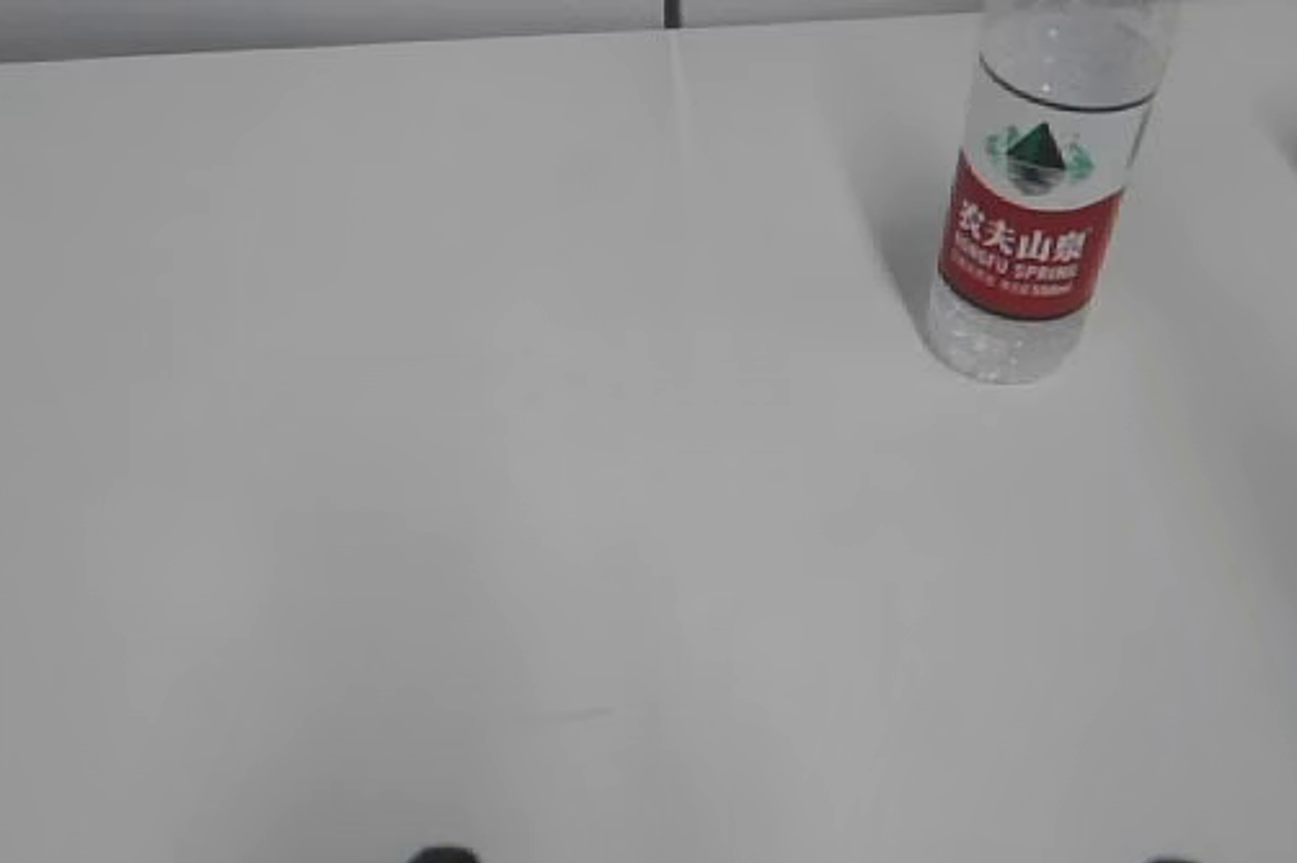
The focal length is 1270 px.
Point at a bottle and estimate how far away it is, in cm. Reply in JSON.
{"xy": [1037, 195], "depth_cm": 41.0}
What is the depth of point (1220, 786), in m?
0.369
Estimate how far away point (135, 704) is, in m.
0.362
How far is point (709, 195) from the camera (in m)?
0.541
